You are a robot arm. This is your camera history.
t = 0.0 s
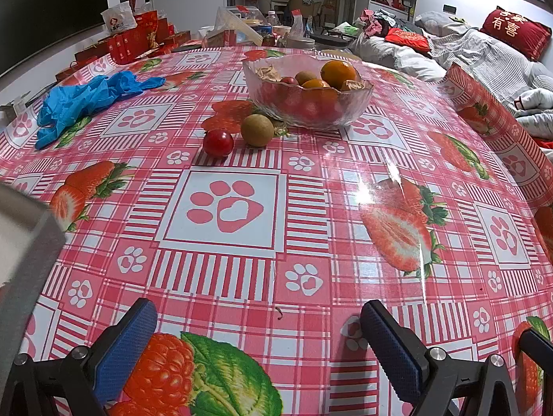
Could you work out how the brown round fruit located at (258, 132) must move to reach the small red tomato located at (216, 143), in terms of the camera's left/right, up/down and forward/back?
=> Left by 3.0cm / down by 1.1cm / back by 0.8cm
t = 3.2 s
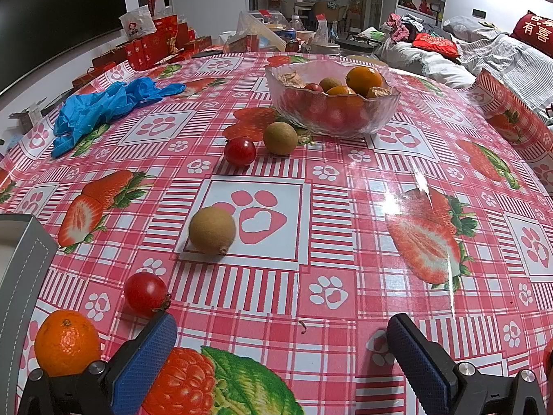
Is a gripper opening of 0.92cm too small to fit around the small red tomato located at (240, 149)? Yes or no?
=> Yes
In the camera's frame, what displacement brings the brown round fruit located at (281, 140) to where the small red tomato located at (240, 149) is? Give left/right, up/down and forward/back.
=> Left by 2.9cm / down by 1.0cm / back by 0.8cm
